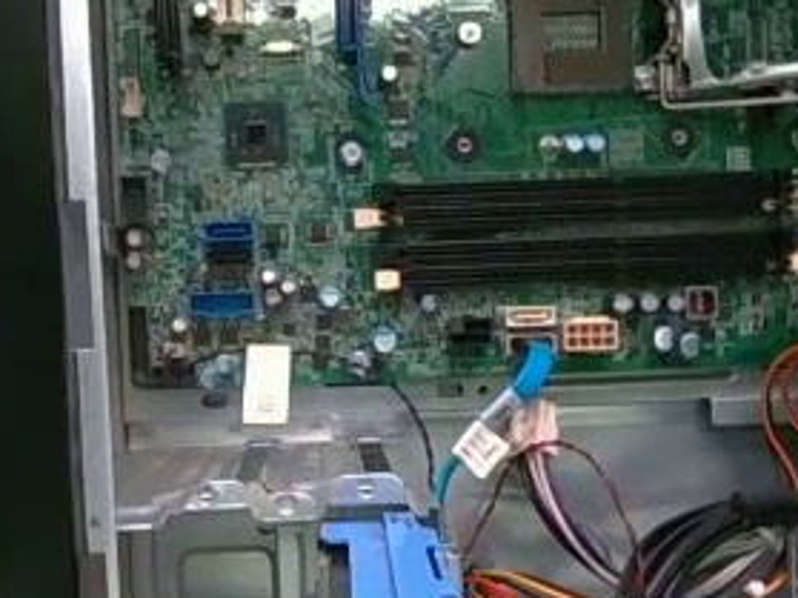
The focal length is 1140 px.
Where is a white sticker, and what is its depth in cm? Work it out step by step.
Location: (267, 361)
Edge pixels: (267, 344), (267, 424)
Span in pixels = 424 - 344 = 80 px
Real span ≈ 2.4 cm
Depth = focal length · real span / span in pixels = 1140 · 2.4 / 80 = 34.2 cm
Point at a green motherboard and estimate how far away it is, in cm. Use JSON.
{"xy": [407, 161], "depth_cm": 38.9}
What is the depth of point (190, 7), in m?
0.382
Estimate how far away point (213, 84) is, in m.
0.387
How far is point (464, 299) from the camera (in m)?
0.391
